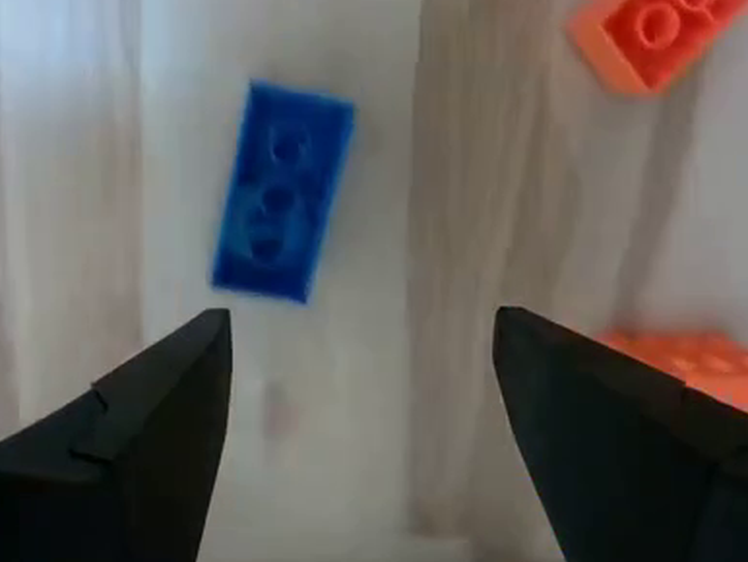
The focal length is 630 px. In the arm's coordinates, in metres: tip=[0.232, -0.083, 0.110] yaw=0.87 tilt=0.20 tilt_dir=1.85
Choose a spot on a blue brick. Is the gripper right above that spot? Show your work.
Blue brick: at (283, 190)
Going straight down, the gripper lands at: (306, 243)
Offset right in the image ≈ -0.007 m
Offset up in the image ≈ 0.016 m
Image right, in the arm's axes = (cos(yaw), sin(yaw)) = (cos(0.87), sin(0.87)) = (0.645, 0.764)
Image up, in the arm's axes = (-sin(yaw), cos(yaw)) = (-0.764, 0.645)
Move = offset right × image right + offset up × image up = -0.007 × (0.645, 0.764) + 0.016 × (-0.764, 0.645) = (-0.017, 0.005) m
Goal = tip + move = (0.232, -0.083) + (-0.017, 0.005) = (0.215, -0.078) m
Distance to move = √((-0.017)² + 0.005²) = 0.018 m
Lined up (within 0.02 m)? 0.018 < 0.02, so yes
